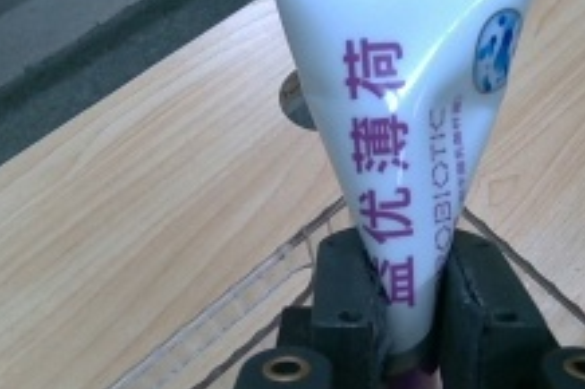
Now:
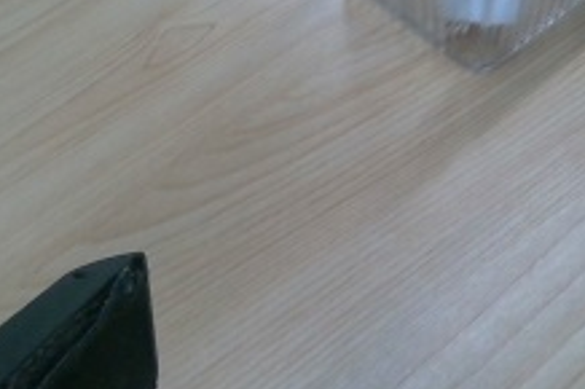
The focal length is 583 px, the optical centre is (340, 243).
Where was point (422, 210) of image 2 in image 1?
out of view
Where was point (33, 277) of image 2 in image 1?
out of view
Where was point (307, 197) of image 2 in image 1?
out of view
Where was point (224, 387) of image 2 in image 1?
out of view
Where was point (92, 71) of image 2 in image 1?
out of view
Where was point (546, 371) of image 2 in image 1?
out of view
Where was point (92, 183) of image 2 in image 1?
out of view
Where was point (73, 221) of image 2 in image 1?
out of view
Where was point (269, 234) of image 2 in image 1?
out of view
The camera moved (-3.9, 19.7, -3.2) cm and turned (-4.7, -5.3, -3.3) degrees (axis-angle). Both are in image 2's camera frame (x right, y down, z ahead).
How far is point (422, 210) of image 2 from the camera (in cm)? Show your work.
Same point in image 1: out of view, so can't triangulate
Depth ≈ 18.2 cm
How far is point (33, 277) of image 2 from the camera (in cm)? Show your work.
Same point in image 1: out of view, so can't triangulate
Depth ≈ 18.5 cm
